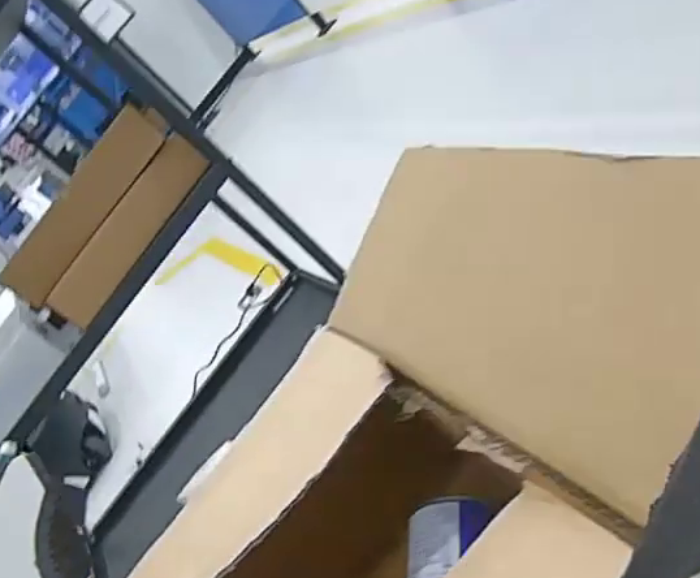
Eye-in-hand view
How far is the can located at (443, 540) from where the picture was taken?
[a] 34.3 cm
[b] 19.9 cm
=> [a] 34.3 cm
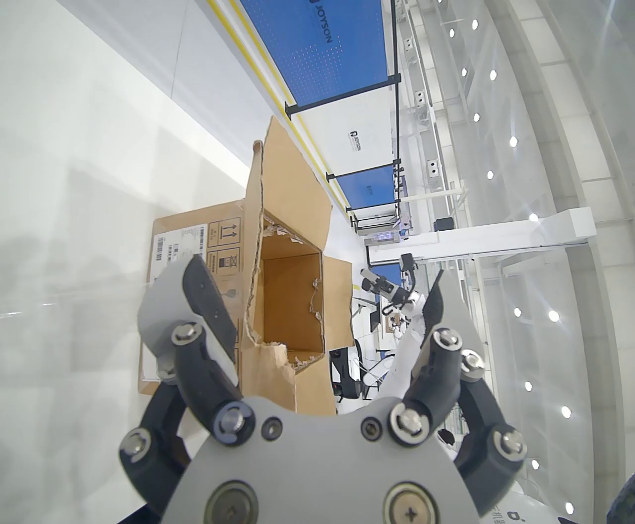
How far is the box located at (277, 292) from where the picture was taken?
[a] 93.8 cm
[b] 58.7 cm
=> [b] 58.7 cm
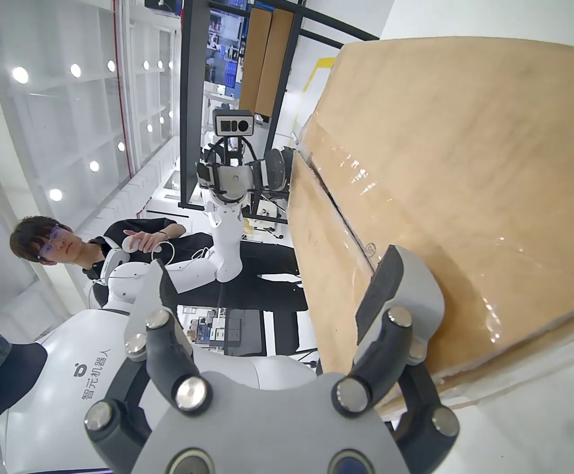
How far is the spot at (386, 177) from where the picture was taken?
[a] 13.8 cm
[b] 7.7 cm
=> [a] 13.8 cm
